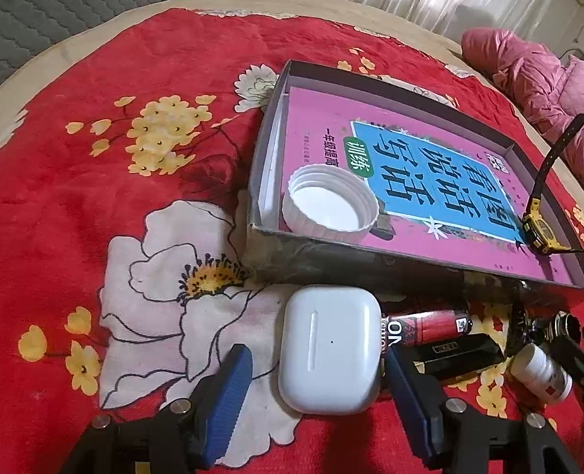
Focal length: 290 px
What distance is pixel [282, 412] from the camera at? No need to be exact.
approximately 0.10 meters

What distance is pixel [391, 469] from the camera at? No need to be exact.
approximately 0.09 meters

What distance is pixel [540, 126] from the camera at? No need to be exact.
approximately 0.55 meters

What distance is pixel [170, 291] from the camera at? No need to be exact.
approximately 0.11 meters

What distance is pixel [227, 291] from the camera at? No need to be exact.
approximately 0.13 meters

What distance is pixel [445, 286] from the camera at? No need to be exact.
approximately 0.14 meters

